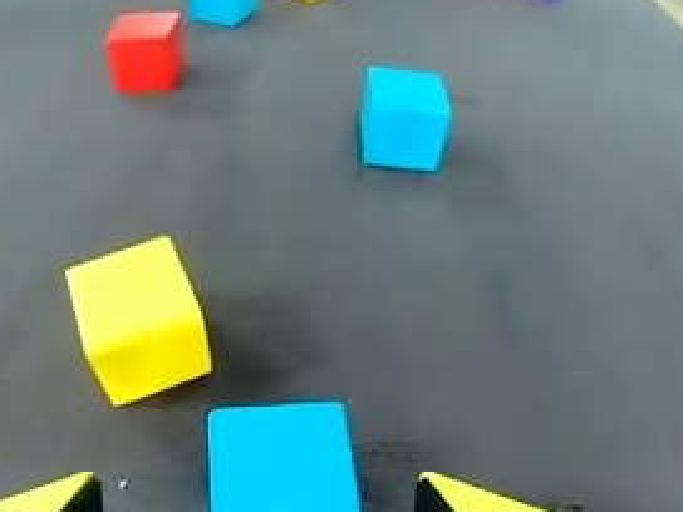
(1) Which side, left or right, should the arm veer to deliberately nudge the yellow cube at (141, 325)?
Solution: left
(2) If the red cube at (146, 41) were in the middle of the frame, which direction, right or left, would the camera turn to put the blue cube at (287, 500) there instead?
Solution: right
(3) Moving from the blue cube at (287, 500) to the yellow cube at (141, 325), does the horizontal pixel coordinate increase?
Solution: no
